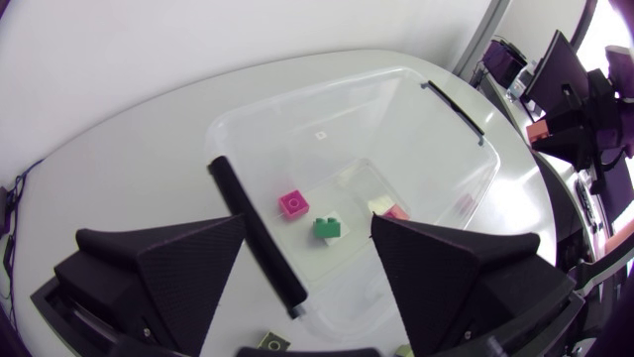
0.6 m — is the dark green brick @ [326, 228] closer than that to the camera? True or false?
true

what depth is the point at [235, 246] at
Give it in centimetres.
roughly 9.4 cm

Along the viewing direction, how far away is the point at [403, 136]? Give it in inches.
roughly 12.7 in

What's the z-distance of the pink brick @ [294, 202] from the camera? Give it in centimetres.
roughly 30.7 cm

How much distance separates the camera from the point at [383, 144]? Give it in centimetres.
roughly 35.7 cm

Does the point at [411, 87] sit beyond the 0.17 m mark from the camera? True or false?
true

